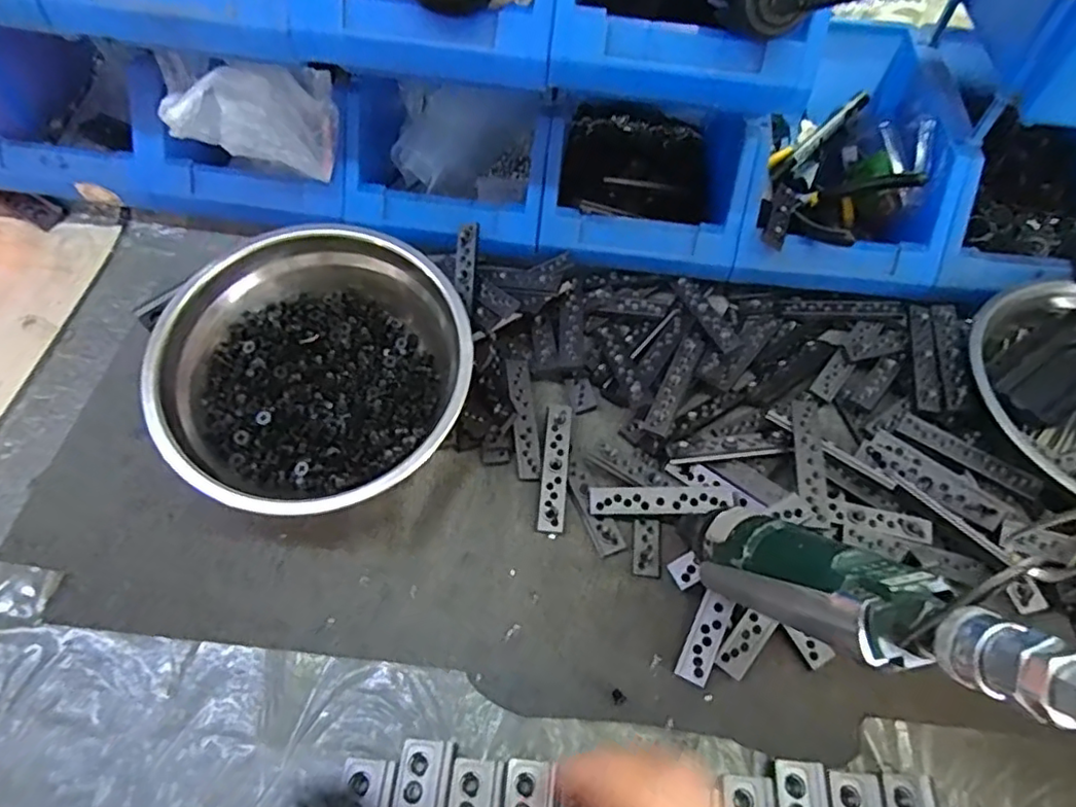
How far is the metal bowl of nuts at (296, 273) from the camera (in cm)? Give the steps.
Opposite edges: (140, 370), (472, 370)
Actual span ≈ 21.8 cm
Span in the image = 472 − 140 = 332 px
Focal length ≈ 620 px
Depth = focal length × actual span / span in the image = 620 × 21.8 / 332 = 40.7 cm
